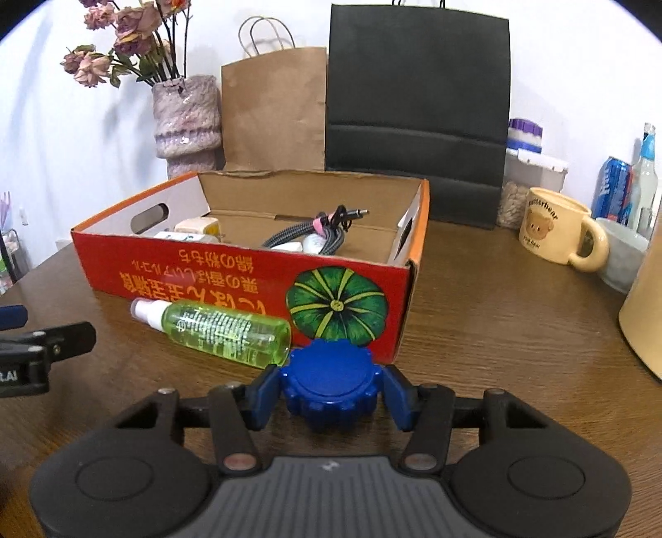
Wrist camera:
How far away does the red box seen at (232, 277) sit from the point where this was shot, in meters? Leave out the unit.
0.184
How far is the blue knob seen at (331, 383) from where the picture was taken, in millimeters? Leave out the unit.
133
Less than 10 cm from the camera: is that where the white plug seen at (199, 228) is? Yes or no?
No.
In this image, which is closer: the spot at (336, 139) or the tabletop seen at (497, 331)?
tabletop seen at (497, 331)
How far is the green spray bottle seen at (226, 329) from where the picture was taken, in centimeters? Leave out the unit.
17.4
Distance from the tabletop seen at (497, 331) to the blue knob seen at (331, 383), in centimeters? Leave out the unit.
15.4
